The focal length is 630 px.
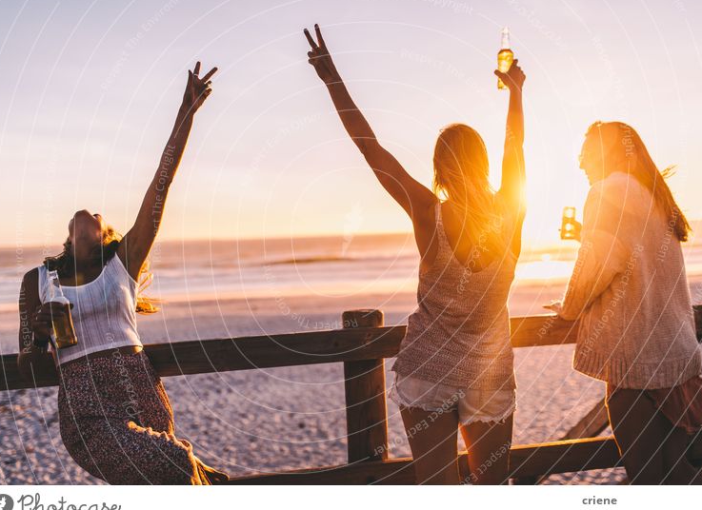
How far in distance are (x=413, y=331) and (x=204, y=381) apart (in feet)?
23.3

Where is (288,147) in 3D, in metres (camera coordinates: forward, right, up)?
(5.09, -0.51, 0.87)

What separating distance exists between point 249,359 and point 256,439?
12.3 feet

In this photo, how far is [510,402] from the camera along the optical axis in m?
2.91

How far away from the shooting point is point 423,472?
114 inches

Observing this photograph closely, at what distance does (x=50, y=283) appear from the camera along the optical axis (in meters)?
3.21

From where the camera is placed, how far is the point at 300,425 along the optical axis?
7.46 meters

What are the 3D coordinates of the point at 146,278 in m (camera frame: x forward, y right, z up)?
(3.58, -1.16, -0.13)

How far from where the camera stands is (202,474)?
3.36 m

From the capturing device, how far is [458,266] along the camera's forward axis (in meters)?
2.72

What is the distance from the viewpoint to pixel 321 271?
93.7 ft

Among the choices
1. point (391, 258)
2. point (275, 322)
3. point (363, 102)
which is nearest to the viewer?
point (363, 102)

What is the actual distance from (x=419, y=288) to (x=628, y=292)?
1164 millimetres

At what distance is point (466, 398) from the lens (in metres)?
2.84

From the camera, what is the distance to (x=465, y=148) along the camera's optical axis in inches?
110

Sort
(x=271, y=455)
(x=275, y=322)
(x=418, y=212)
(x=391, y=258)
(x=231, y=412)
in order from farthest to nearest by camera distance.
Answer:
1. (x=391, y=258)
2. (x=275, y=322)
3. (x=231, y=412)
4. (x=271, y=455)
5. (x=418, y=212)

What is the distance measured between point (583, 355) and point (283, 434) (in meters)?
4.55

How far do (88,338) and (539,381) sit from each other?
7106mm

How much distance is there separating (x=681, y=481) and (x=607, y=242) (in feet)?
4.98

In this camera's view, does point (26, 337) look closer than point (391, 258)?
Yes

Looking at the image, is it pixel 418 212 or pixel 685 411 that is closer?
pixel 418 212

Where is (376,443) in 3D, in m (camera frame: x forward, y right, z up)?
(4.09, 0.17, -1.22)

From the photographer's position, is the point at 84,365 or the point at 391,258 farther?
the point at 391,258
